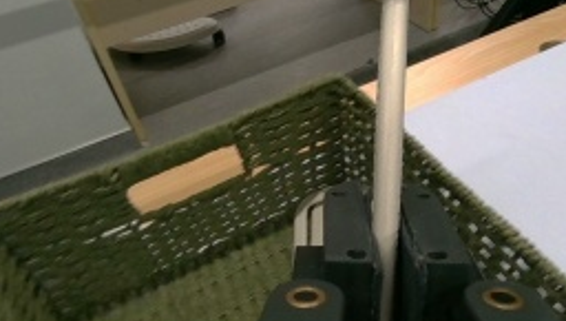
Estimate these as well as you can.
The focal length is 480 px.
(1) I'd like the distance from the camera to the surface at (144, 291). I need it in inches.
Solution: ~14.9 in
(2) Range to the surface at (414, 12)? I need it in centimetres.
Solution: ~188.0 cm
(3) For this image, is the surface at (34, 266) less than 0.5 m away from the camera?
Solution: yes
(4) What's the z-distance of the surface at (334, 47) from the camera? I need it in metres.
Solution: ~1.842 m
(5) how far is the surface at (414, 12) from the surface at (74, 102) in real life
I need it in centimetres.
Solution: ~126.6 cm
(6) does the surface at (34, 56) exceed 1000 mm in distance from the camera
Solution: yes
